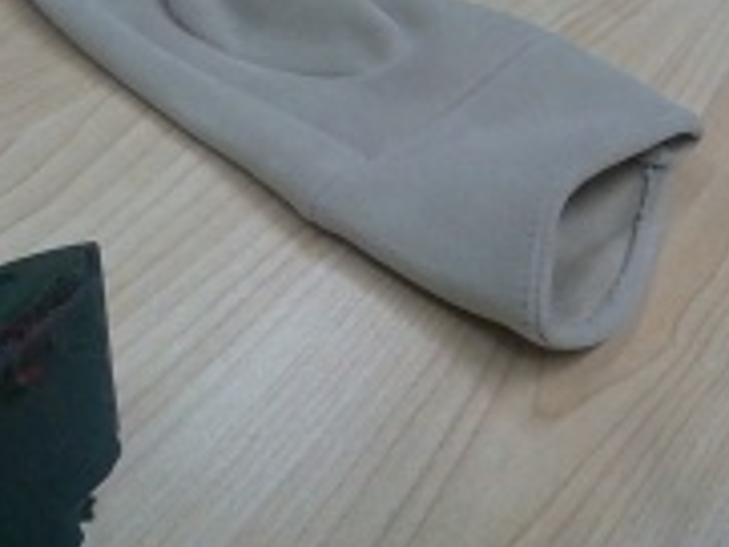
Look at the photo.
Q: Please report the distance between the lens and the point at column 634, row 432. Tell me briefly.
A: Roughly 15.5 centimetres from the viewpoint.
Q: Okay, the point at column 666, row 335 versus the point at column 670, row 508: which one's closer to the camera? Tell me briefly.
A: The point at column 670, row 508, by the look of it.
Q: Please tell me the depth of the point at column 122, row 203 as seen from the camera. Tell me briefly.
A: Close to 18.7 centimetres.
